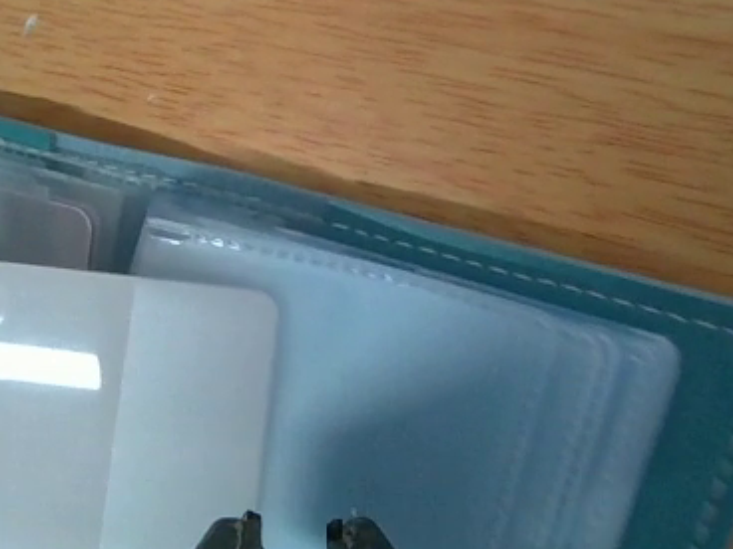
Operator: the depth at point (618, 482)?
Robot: ~3.9 in.
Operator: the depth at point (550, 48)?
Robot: ~3.8 in.
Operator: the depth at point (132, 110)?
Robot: ~4.5 in.
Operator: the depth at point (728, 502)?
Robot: ~3.9 in.
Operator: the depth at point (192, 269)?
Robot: ~4.1 in.
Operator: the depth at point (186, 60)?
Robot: ~4.3 in.
